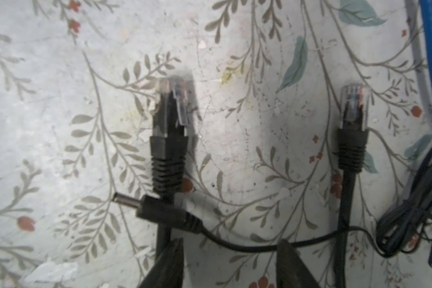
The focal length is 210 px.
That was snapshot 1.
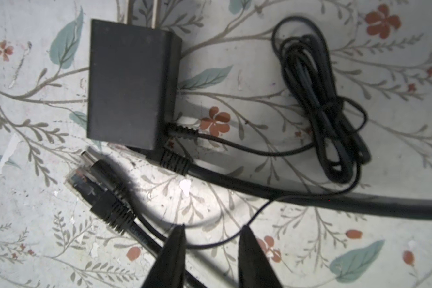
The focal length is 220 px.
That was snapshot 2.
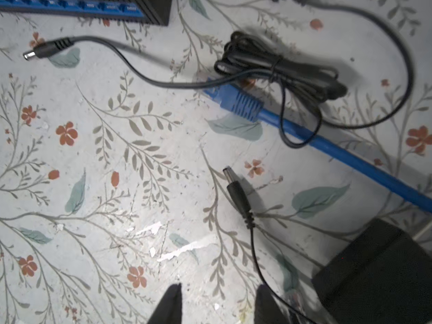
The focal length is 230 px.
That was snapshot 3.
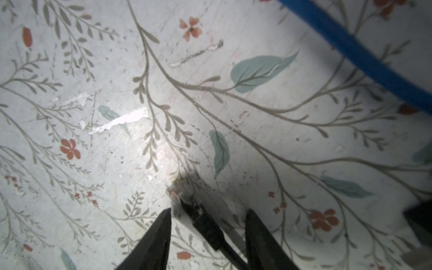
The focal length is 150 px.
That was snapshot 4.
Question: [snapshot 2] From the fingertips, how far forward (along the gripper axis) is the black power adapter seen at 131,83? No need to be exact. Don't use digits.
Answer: three centimetres

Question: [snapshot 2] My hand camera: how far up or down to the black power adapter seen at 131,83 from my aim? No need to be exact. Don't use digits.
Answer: up: six centimetres

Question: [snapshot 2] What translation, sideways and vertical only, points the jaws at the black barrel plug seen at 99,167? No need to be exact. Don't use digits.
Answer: left: six centimetres / up: one centimetre

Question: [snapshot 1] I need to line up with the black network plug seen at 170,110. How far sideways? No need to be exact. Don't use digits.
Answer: left: two centimetres

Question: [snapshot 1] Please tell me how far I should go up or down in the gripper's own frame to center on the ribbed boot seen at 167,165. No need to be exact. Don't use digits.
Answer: up: four centimetres

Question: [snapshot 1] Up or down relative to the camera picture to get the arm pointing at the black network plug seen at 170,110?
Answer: up

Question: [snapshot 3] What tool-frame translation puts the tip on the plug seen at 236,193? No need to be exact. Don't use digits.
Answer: right: one centimetre / up: one centimetre / forward: five centimetres

